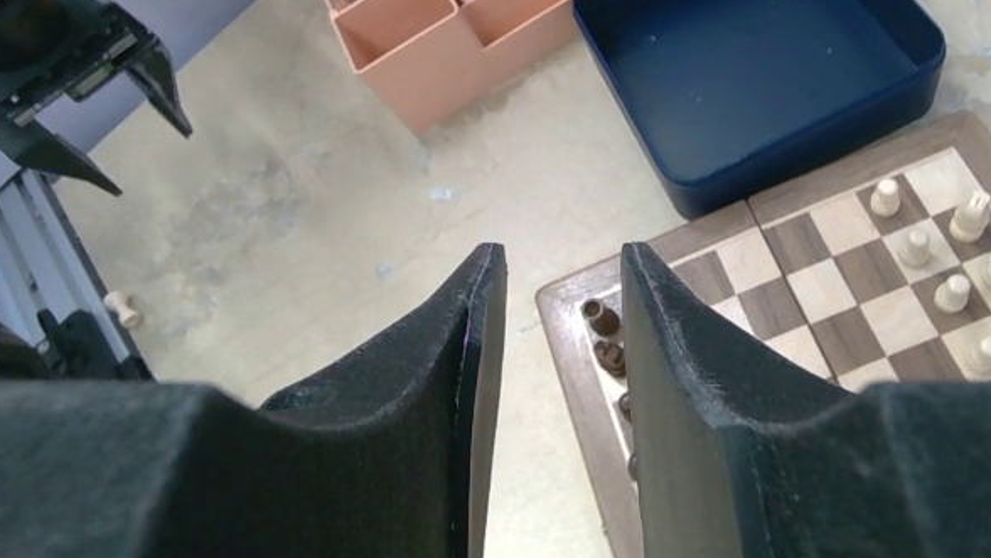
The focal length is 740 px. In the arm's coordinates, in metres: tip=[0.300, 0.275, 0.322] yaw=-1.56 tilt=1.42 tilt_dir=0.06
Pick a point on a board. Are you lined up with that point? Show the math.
Board: pixel (781, 260)
Going straight down, the gripper lands at: (730, 470)
Gap right in the picture ≈ 0.044 m
Gap up in the picture ≈ 0.110 m
Picture right, in the arm's axes = (cos(yaw), sin(yaw)) = (cos(-1.56), sin(-1.56)) = (0.011, -1.000)
Picture up, in the arm's axes = (-sin(yaw), cos(yaw)) = (1.000, 0.011)
Move = gap right × picture right + gap up × picture up = 0.044 × (0.011, -1.000) + 0.110 × (1.000, 0.011) = (0.110, -0.043) m
Target = tip + move = (0.300, 0.275) + (0.110, -0.043) = (0.410, 0.232) m
Length of the move = √(0.110² + (-0.043)²) = 0.118 m
Lined up (within 0.02 m)? 0.118 ≥ 0.02, so no
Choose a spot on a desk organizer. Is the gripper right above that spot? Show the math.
Desk organizer: pixel (433, 51)
Going straight down, the gripper lands at: (730, 470)
Gap right in the picture ≈ -0.167 m
Gap up in the picture ≈ 0.274 m
Picture right, in the arm's axes = (cos(yaw), sin(yaw)) = (cos(-1.56), sin(-1.56)) = (0.011, -1.000)
Picture up, in the arm's axes = (-sin(yaw), cos(yaw)) = (1.000, 0.011)
Move = gap right × picture right + gap up × picture up = -0.167 × (0.011, -1.000) + 0.274 × (1.000, 0.011) = (0.272, 0.170) m
Target = tip + move = (0.300, 0.275) + (0.272, 0.170) = (0.572, 0.445) m
Length of the move = √(0.272² + 0.170²) = 0.321 m
Lined up (within 0.02 m)? 0.321 ≥ 0.02, so no
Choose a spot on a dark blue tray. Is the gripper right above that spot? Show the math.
Dark blue tray: pixel (767, 46)
Going straight down, the gripper lands at: (730, 470)
Gap right in the picture ≈ 0.058 m
Gap up in the picture ≈ 0.279 m
Picture right, in the arm's axes = (cos(yaw), sin(yaw)) = (cos(-1.56), sin(-1.56)) = (0.011, -1.000)
Picture up, in the arm's axes = (-sin(yaw), cos(yaw)) = (1.000, 0.011)
Move = gap right × picture right + gap up × picture up = 0.058 × (0.011, -1.000) + 0.279 × (1.000, 0.011) = (0.280, -0.055) m
Target = tip + move = (0.300, 0.275) + (0.280, -0.055) = (0.580, 0.220) m
Length of the move = √(0.280² + (-0.055)²) = 0.285 m
Lined up (within 0.02 m)? 0.285 ≥ 0.02, so no
